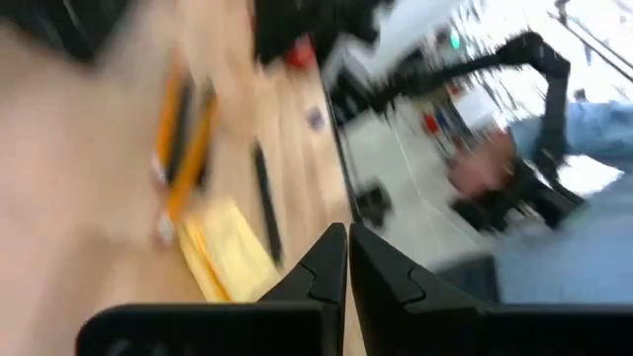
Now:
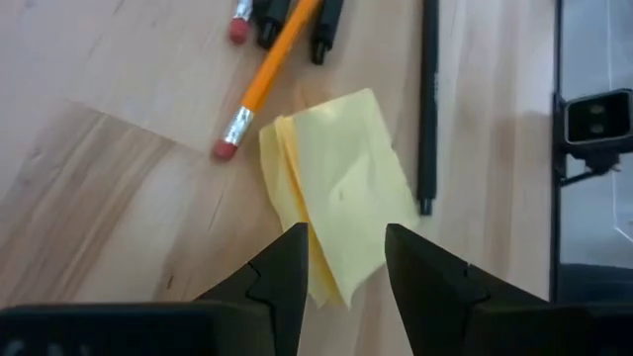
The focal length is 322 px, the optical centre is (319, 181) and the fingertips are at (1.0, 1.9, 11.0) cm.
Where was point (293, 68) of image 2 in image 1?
[189, 199]
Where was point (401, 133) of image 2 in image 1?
[254, 221]
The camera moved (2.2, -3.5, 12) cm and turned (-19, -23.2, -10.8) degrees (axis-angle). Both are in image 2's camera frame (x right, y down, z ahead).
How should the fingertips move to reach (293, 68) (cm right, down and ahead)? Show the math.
Match in image 1: (189, 199)
Lens distortion: small
With the camera's turn undone = (189, 199) rotated by (19, 23.2, 10.8) degrees = (333, 80)
Shift in x = 333 − 293 = 40 px
Pixels from centre = 333 − 319 = 14 px
Depth = (focal length × move right − pixels from centre × move ahead) ÷ shift = (322 × 2.2 − 14 × 12) ÷ 40 = (708.4 − 168) ÷ 40 = 540.4 ÷ 40 = 13.5 cm
Right of the camera = (x − centre x) × depth ÷ focal length = (293 − 319) × 13.5 ÷ 322 = -1.1 cm
Down from the camera = (y − centre y) × depth ÷ focal length = (68 − 181) × 13.5 ÷ 322 = -4.7 cm
From the fingertips = (right, down, depth) − fingertips = (-1.1, -4.7, 13.5) − (1.0, 1.9, 11.0) = (-2.1, -6.6, 2.5) cm
Between the fingers? no
